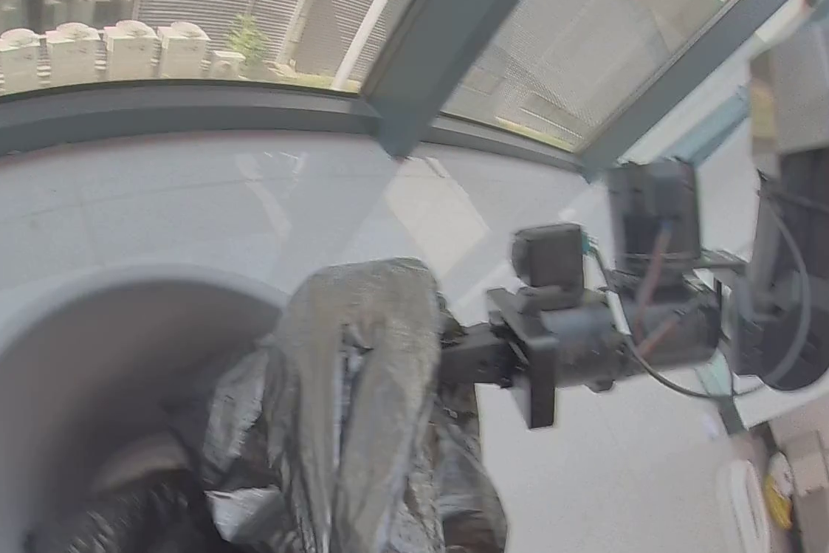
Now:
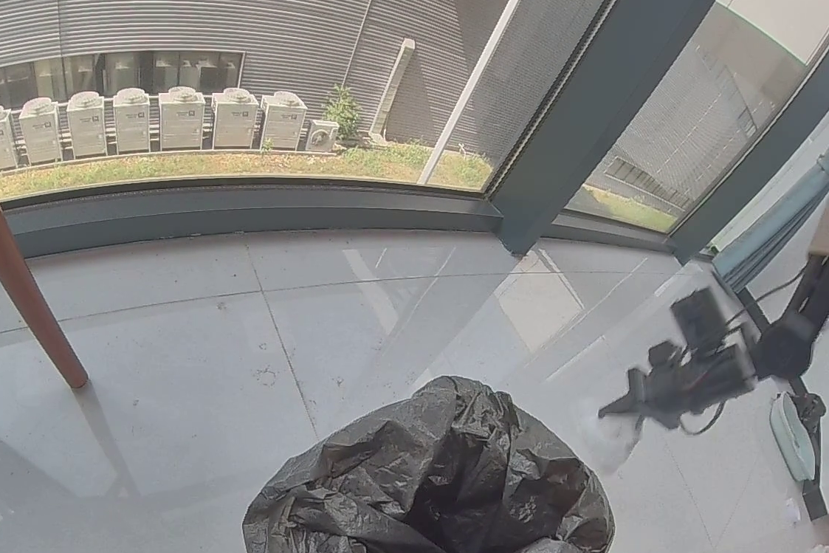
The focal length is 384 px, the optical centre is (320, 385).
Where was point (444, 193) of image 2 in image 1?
[316, 92]
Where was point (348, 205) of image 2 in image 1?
[194, 106]
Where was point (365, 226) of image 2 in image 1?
[217, 129]
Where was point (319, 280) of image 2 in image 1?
[154, 187]
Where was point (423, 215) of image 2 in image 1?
[286, 116]
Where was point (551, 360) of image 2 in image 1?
[434, 264]
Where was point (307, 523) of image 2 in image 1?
moved
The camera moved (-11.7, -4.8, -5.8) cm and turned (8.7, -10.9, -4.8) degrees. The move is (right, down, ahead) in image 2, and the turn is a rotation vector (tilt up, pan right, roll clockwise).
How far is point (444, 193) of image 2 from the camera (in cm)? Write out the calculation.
Match in image 1: (316, 92)
Lens distortion: too large to triangulate
Depth ≈ 83.3 cm
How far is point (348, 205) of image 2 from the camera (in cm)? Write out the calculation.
Match in image 1: (194, 106)
Lens distortion: too large to triangulate
Depth ≈ 69.0 cm
